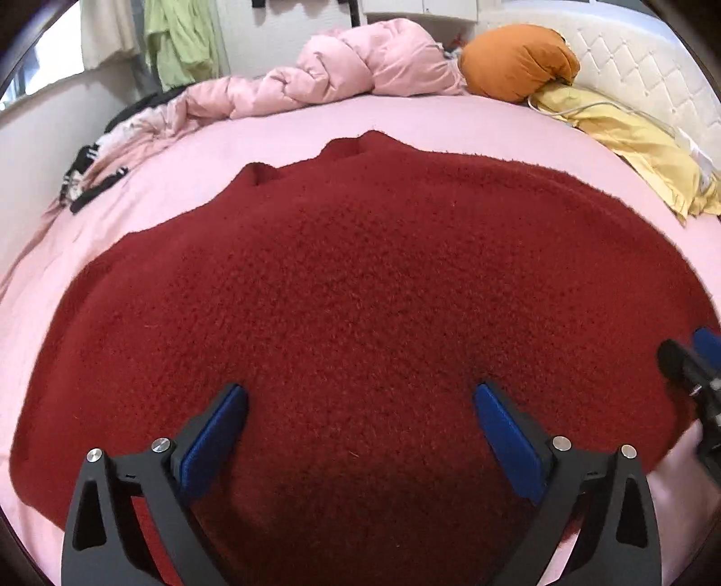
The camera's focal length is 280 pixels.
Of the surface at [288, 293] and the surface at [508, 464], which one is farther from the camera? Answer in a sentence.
Between the surface at [508, 464] and the surface at [288, 293], the more distant from the lens is the surface at [288, 293].
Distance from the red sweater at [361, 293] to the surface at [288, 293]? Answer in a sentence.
A straight line from the surface at [288, 293] to the red sweater at [361, 293] would be 3.3 centimeters long.
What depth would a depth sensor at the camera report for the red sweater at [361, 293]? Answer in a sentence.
The estimated depth of the red sweater at [361, 293] from the camera is 11.7 centimeters.
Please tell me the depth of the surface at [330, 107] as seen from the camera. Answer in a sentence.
In this image, the depth of the surface at [330, 107] is roughly 51.9 centimeters.
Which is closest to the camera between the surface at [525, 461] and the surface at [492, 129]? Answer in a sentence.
Comparing the surface at [525, 461] with the surface at [492, 129], the nearer to the camera is the surface at [525, 461].
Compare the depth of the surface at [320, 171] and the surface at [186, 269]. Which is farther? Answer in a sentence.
When the surface at [320, 171] and the surface at [186, 269] are compared by camera distance, the farther is the surface at [320, 171].
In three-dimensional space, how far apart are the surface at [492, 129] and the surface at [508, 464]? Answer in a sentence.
A string stretched from the surface at [492, 129] to the surface at [508, 464] would measure 46.9 centimeters.
